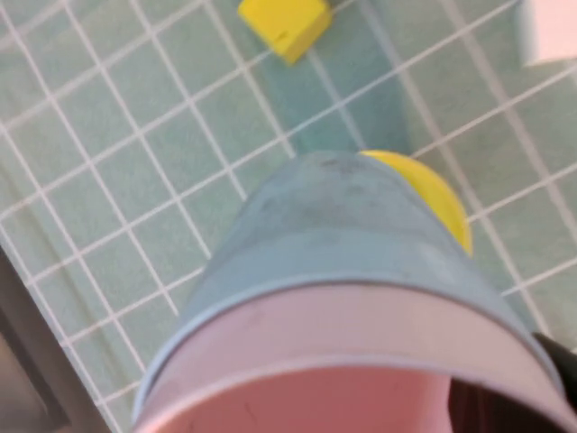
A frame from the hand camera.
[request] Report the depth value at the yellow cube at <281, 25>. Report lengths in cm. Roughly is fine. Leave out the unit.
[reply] 29
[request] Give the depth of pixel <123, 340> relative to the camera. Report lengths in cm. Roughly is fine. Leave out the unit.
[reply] 37
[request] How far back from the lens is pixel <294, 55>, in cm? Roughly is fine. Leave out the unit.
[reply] 31
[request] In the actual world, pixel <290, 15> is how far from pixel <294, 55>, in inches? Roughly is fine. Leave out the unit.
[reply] 1
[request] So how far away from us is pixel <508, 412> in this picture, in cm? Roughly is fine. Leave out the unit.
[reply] 8
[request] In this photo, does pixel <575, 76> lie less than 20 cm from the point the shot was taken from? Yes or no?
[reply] No.
